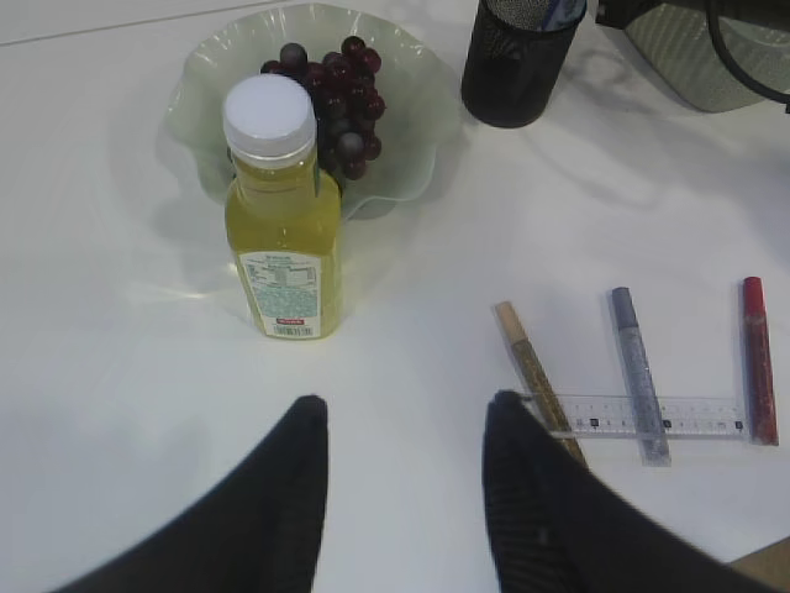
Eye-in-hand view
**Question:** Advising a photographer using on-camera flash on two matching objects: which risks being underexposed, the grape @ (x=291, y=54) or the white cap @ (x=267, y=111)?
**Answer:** the grape

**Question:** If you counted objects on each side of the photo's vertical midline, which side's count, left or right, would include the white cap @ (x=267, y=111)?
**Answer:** left

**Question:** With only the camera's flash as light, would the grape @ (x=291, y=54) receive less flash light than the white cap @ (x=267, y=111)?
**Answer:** yes

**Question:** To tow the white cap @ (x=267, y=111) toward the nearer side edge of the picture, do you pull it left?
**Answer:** yes

